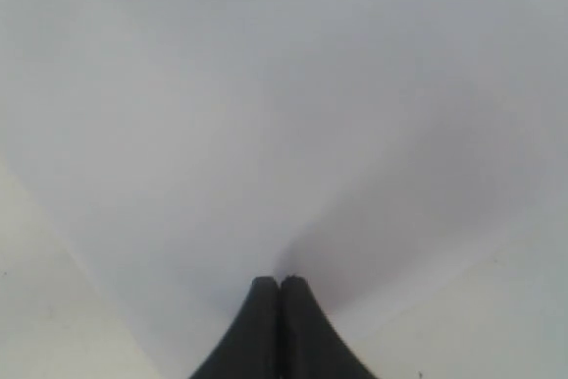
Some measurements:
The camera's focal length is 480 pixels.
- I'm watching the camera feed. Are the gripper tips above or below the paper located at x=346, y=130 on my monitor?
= below
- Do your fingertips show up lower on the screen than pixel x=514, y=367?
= no
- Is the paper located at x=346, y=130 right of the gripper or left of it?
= right
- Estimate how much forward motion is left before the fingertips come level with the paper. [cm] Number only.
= 2.4
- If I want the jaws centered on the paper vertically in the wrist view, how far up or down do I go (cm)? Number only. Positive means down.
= -4.0
